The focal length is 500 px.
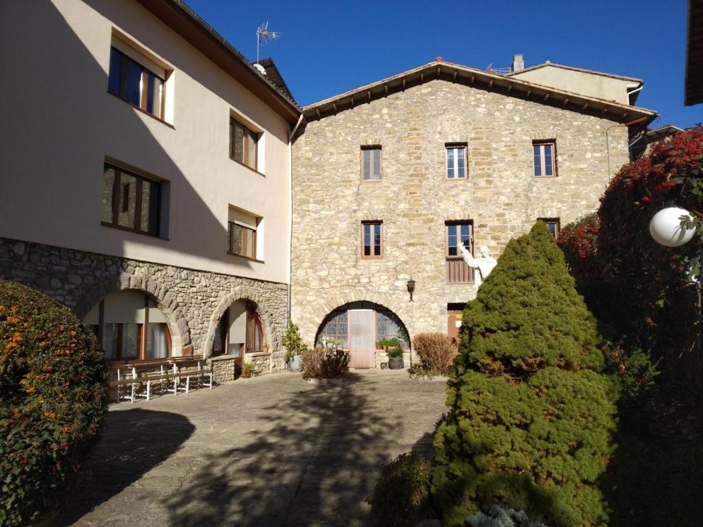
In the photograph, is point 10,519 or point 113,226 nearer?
point 10,519

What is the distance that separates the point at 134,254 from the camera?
9.51m

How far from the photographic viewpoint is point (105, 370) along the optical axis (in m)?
3.99

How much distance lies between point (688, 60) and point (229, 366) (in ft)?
36.0

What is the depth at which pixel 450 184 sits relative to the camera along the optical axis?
14852 mm

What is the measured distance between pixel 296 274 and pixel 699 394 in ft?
39.0

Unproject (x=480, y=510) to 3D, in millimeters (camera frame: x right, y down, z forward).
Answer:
(773, 1483, 2986)

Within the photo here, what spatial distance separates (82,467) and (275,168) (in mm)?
12021

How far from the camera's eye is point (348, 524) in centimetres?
369

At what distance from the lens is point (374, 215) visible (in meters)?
15.0

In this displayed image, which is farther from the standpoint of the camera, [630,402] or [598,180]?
[598,180]

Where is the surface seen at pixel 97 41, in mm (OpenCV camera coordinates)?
(-4538, -3962, 8867)

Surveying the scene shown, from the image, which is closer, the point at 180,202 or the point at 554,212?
the point at 180,202

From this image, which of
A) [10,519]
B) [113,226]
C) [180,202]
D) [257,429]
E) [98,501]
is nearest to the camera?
[10,519]

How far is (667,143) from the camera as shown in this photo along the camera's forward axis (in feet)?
16.2

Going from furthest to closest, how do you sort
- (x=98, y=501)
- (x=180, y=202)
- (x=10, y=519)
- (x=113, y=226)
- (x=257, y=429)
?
(x=180, y=202) > (x=113, y=226) > (x=257, y=429) > (x=98, y=501) > (x=10, y=519)

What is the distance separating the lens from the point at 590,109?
14.6 meters

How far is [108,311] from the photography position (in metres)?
9.15

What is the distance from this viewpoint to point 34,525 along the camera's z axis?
3299 millimetres

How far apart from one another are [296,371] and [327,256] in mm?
3529

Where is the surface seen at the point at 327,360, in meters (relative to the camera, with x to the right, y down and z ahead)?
(-0.61, 2.42, 12.41)

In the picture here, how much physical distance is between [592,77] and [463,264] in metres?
7.54

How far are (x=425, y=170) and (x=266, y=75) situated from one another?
275 inches
